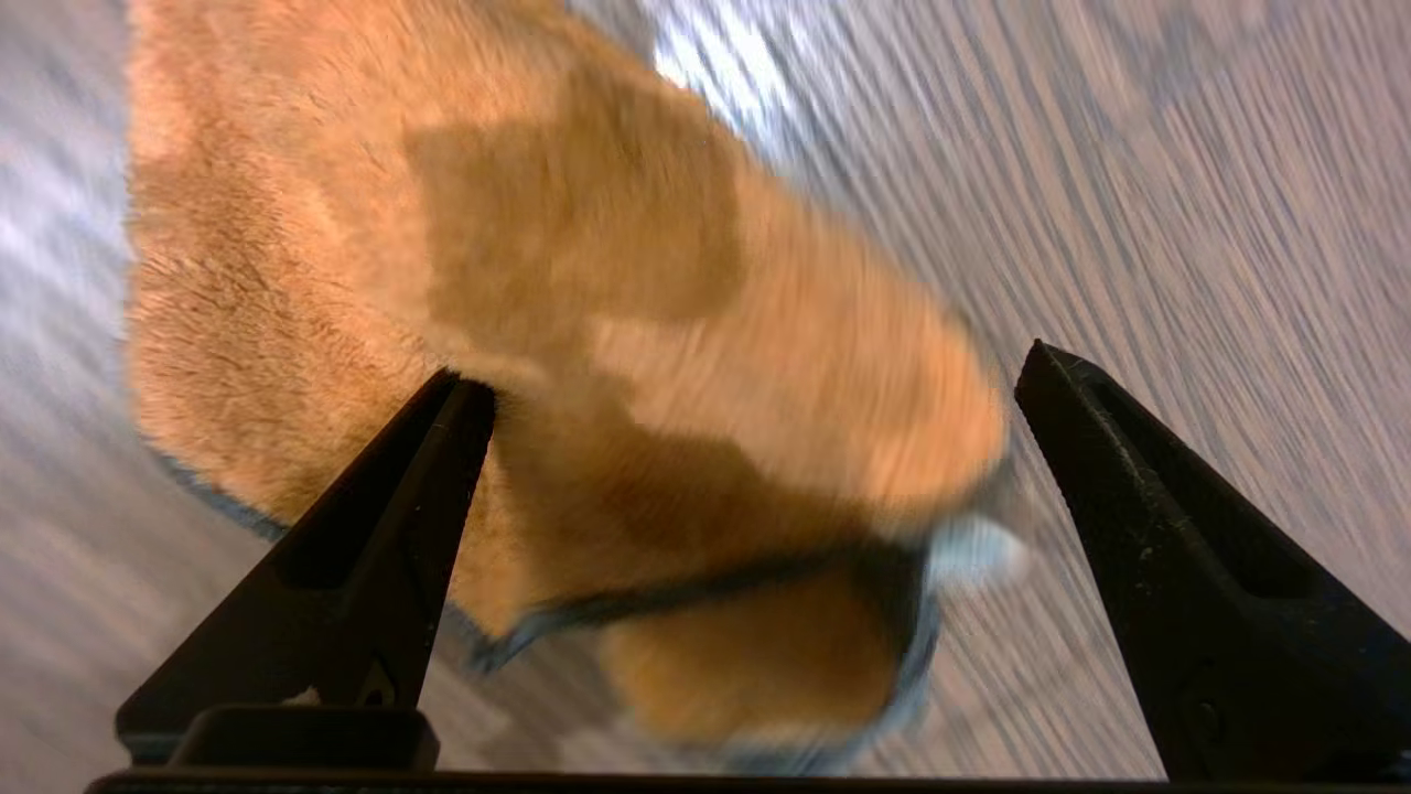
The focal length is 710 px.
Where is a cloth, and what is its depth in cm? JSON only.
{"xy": [574, 364], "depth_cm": 12.4}
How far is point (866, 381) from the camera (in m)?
0.142
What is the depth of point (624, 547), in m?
0.137
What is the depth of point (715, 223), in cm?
12.7
